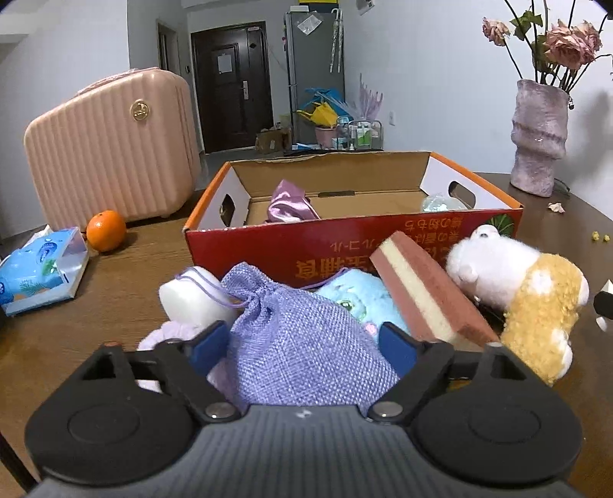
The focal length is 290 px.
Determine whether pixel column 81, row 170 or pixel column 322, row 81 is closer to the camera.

Pixel column 81, row 170

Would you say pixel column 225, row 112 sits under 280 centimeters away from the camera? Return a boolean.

False

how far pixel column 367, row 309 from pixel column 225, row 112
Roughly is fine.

470 centimeters

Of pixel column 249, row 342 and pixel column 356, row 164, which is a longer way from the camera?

Pixel column 356, row 164

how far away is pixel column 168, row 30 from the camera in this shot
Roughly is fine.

246 centimeters

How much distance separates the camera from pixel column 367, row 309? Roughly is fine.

18 centimeters

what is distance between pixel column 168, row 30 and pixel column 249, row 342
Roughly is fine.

411 centimeters

